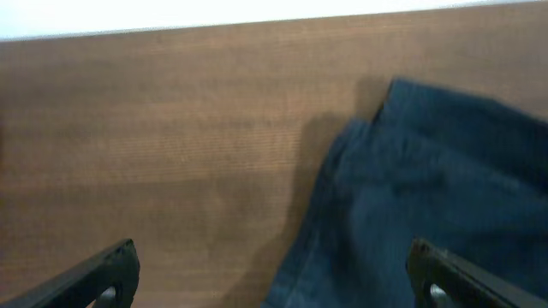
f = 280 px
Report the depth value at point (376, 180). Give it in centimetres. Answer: 18.3 cm
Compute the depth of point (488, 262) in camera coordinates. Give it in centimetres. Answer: 16.4 cm
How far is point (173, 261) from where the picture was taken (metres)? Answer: 0.171 m
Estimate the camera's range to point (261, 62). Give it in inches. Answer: 9.2 in
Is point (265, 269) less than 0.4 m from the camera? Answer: yes
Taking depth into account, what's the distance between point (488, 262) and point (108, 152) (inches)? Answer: 10.3 in
